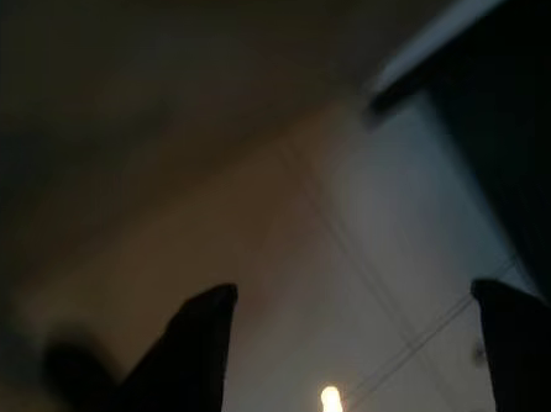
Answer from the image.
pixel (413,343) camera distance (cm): 80.9
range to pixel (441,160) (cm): 88.2
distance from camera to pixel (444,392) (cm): 81.3
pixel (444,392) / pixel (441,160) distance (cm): 40.7
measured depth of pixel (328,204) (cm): 80.5
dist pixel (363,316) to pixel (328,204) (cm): 19.1
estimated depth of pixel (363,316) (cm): 78.9
